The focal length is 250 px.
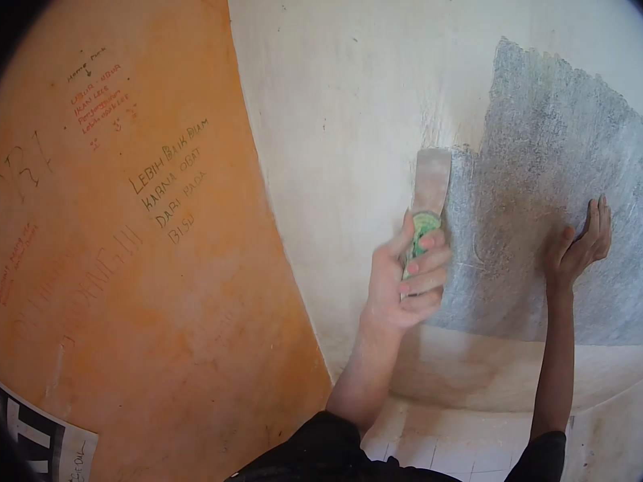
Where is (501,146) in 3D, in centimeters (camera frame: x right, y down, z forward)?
(19.9, -10.9, 20.8)

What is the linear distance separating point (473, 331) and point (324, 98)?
53.6 cm

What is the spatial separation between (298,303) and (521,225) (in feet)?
1.670

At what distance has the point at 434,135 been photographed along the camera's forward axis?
9.43 inches

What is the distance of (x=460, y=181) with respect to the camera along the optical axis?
263 millimetres

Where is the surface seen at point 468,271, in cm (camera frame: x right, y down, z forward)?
(24.1, 4.9, 35.4)

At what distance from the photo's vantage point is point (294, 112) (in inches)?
11.13

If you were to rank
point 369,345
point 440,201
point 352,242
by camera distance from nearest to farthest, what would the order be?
point 440,201 < point 369,345 < point 352,242

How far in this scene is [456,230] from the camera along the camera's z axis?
0.313 meters

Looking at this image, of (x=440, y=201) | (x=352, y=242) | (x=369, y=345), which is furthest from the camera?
(x=352, y=242)

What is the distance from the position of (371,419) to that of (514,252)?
35.0cm

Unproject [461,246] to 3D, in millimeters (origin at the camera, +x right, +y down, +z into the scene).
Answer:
(208, 7, 328)

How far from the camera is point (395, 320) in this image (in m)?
0.254

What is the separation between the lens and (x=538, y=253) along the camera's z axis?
0.267m

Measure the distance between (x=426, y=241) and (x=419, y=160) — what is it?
0.096 meters

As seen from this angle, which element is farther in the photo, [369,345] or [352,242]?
[352,242]

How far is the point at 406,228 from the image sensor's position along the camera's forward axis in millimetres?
258

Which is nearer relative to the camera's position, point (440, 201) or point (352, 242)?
point (440, 201)

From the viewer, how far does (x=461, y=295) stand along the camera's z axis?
39.6 cm

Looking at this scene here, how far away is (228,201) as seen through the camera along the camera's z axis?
1.035 feet

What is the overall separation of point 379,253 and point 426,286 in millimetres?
64

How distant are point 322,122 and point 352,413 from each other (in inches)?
16.29
